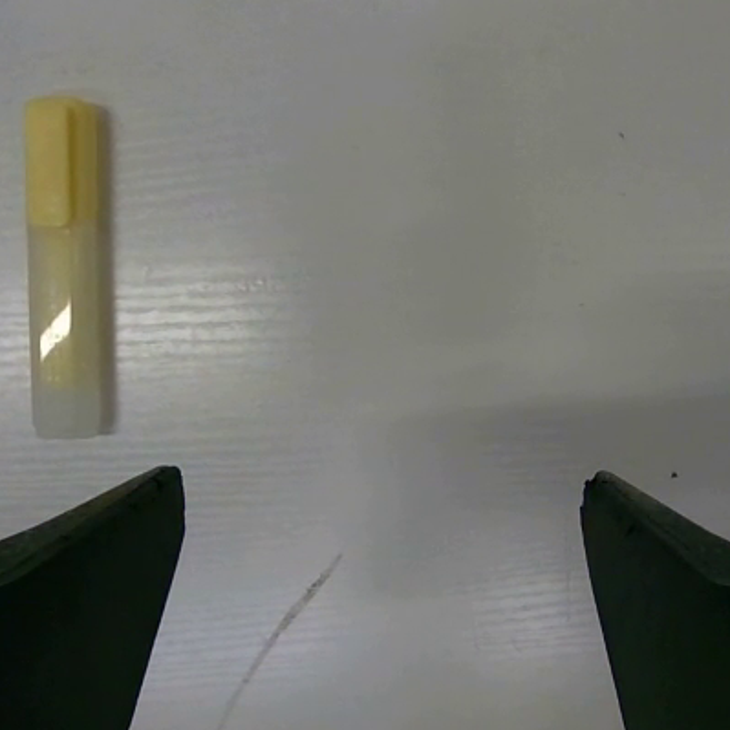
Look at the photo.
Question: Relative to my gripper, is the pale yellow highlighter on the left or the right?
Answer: left

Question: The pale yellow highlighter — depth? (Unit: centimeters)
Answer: roughly 24.7 cm

